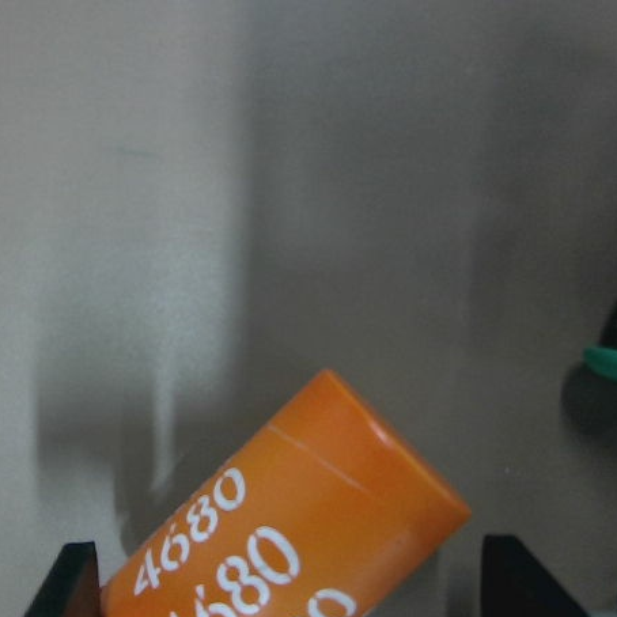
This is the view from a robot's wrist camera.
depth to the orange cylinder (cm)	11.8
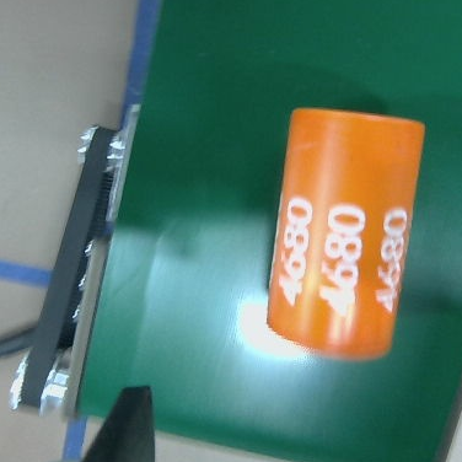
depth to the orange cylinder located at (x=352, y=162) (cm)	17.3
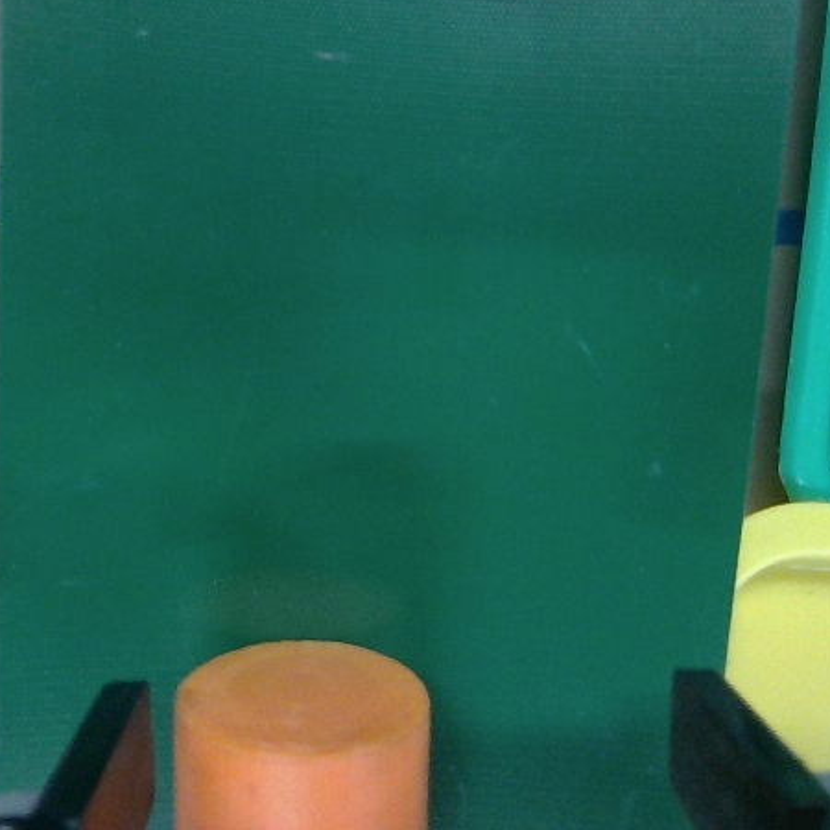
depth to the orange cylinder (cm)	14.3
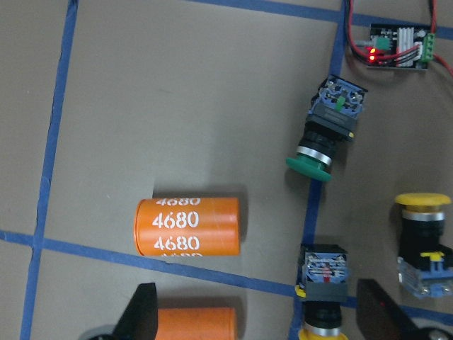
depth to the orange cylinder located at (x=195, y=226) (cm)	24.9
